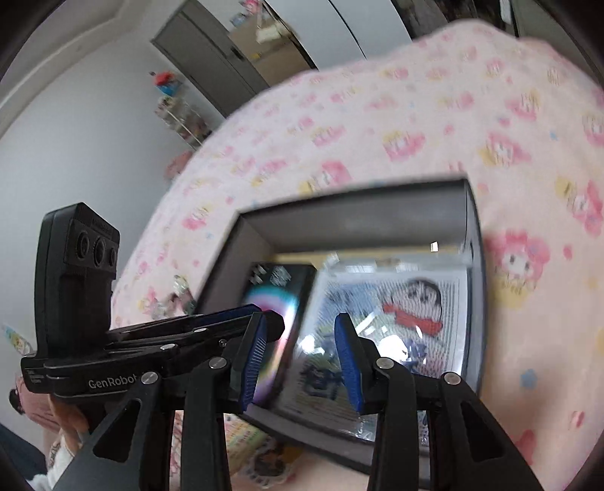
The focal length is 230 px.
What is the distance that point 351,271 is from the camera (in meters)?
0.256

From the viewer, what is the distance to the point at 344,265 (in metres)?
0.268

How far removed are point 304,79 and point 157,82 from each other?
6.981 feet

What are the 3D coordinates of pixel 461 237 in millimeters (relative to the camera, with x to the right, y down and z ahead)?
(184, -24, 218)

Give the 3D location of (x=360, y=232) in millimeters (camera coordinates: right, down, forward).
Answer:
(75, -33, 279)

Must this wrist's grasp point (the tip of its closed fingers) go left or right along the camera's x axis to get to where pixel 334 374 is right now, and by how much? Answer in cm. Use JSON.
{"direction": "right", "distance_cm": 3.3}

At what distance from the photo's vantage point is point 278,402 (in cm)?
21.3

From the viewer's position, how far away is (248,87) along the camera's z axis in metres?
2.034

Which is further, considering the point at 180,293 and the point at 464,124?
the point at 180,293

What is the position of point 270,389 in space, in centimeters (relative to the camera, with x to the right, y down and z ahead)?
(-3.2, 14.3, 22.6)

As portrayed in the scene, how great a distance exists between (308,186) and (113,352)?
15.99 inches

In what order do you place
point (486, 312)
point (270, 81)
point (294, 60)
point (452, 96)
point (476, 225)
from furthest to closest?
point (270, 81), point (294, 60), point (452, 96), point (476, 225), point (486, 312)

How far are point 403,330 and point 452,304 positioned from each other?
5.1 cm

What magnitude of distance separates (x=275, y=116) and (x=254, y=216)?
2.163 ft

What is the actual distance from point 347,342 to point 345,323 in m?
0.014

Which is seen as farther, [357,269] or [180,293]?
[180,293]

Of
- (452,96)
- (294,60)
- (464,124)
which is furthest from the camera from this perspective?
(294,60)

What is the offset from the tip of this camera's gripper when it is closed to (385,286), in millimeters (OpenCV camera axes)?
(85, -9, 93)

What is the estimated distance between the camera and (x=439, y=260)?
0.209 m

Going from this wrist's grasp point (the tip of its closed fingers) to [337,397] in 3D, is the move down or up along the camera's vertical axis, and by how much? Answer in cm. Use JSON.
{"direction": "down", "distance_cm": 9.2}

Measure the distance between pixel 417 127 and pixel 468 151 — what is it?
0.128 metres

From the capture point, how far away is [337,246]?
0.318 metres

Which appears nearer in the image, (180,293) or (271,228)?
(271,228)

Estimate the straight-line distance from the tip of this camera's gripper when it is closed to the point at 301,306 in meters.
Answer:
0.140

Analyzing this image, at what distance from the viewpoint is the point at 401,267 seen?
0.735 feet

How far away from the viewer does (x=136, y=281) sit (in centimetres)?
66.1

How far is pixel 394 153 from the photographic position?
1.159 ft
